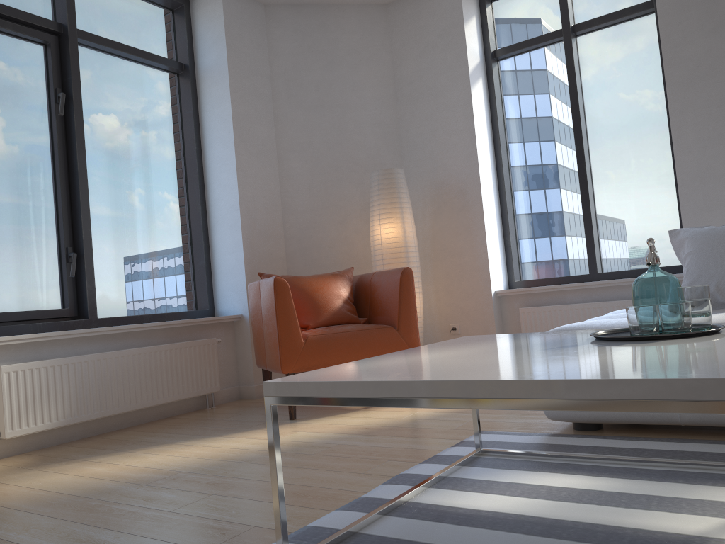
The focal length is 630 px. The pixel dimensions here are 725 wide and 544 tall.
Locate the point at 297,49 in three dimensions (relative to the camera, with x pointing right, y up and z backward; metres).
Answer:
(-0.52, 1.75, -4.94)

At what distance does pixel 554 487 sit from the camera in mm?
1838

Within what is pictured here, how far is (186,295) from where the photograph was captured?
458cm

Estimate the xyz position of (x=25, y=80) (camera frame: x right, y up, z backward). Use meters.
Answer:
(-2.01, 1.15, -3.76)

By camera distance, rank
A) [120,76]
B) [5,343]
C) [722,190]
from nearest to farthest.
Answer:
[5,343] → [722,190] → [120,76]

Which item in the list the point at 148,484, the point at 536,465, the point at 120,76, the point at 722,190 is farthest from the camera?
the point at 120,76

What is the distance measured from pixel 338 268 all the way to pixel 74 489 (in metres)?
2.80

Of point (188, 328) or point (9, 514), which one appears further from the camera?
point (188, 328)

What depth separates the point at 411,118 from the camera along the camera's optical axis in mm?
4987

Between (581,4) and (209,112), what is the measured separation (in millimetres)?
2882

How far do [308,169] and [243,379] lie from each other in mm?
1674

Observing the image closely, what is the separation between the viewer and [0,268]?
3.53 m

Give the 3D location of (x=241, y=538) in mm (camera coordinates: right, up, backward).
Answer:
(-328, -720, -1696)

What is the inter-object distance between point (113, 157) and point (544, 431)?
3228mm

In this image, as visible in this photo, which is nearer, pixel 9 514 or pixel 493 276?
pixel 9 514

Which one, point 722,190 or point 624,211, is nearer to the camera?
point 722,190

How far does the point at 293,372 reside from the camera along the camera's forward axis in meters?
3.44

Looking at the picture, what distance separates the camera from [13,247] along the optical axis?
360 centimetres

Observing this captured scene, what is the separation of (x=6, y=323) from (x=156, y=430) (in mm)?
1027

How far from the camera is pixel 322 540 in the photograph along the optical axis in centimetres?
160

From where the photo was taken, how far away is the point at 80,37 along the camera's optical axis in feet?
13.2

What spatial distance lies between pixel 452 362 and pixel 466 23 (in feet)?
12.9

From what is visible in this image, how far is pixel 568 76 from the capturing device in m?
4.63
